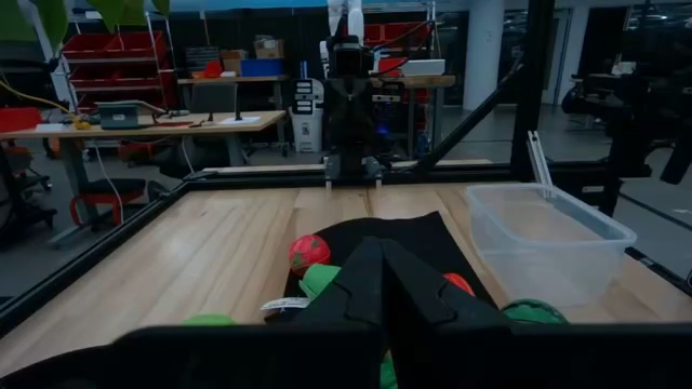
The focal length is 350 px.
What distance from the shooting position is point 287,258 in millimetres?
483

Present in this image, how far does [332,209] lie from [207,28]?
4.332 metres

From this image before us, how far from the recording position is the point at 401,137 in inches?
138.86

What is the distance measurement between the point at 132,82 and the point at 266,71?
1.430 metres

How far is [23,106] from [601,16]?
6.245 meters

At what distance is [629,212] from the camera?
2615 mm

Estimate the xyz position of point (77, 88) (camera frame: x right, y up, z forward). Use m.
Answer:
(-2.843, 1.149, 3.628)

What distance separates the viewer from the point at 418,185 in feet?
2.513

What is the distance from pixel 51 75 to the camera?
8.061 ft

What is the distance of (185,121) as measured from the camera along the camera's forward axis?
217.4cm

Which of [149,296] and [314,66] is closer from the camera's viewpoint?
[149,296]

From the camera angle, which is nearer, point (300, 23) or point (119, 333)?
point (119, 333)

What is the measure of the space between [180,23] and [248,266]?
4.582 m

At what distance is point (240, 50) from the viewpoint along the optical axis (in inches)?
159.98

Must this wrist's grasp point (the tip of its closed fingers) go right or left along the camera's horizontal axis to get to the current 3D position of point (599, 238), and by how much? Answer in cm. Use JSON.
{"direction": "right", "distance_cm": 26.3}

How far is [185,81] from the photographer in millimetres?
3836

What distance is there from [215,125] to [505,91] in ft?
5.659

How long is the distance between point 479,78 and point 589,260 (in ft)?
16.447

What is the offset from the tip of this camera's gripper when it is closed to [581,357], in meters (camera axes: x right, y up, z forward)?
(0.013, 0.003, -0.075)

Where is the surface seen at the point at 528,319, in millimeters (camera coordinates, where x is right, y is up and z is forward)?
(140, -95, 271)

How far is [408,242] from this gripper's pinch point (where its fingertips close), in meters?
0.411

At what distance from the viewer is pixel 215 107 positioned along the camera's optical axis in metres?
2.600

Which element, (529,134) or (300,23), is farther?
(300,23)

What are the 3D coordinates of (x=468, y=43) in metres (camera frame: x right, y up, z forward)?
(1.619, 2.070, 4.678)

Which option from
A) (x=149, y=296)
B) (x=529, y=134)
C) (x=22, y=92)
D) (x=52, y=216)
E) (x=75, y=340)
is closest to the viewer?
(x=75, y=340)

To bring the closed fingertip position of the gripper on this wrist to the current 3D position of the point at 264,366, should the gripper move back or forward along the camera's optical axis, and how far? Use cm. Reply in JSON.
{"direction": "back", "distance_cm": 7.4}

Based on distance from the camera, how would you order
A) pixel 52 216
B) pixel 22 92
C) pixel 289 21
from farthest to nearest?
1. pixel 289 21
2. pixel 52 216
3. pixel 22 92
